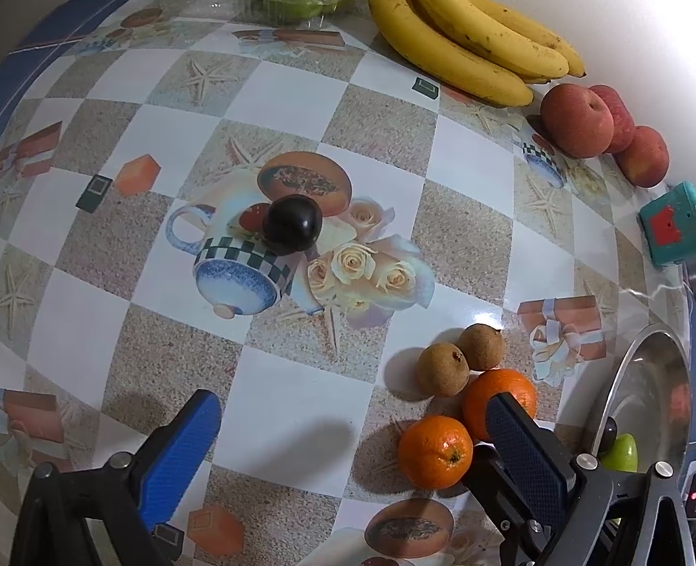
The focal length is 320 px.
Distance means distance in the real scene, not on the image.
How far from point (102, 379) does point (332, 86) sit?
0.228 meters

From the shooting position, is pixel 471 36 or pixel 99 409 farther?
pixel 471 36

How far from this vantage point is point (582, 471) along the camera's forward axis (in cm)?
5.6

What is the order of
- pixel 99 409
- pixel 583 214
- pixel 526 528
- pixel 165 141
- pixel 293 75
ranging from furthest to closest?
1. pixel 583 214
2. pixel 293 75
3. pixel 165 141
4. pixel 99 409
5. pixel 526 528

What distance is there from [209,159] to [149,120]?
62mm

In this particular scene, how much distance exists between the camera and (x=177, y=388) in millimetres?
132

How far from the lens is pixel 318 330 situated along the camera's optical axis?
0.153 m

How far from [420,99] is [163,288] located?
0.208 m

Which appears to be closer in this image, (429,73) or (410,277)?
(410,277)

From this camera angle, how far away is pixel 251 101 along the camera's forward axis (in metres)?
0.177

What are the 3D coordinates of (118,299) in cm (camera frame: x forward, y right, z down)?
(13.6, -12.0, 0.7)

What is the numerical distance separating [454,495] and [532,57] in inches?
12.42

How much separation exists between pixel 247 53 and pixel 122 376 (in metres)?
0.231

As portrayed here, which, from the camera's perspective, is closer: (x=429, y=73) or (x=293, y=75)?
(x=293, y=75)

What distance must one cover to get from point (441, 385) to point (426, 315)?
0.134 ft

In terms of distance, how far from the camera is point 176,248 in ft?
0.489

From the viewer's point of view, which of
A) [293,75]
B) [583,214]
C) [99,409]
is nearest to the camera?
[99,409]

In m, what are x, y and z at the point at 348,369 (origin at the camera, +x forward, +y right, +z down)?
(0.151, 0.000, 0.042)

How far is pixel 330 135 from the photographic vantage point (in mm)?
180

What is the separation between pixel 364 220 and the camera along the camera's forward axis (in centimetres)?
17.1

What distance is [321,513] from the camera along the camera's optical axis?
0.129 metres

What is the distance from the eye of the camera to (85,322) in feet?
0.421

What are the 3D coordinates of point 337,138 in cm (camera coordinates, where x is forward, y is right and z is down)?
(18.0, -0.7, -8.8)
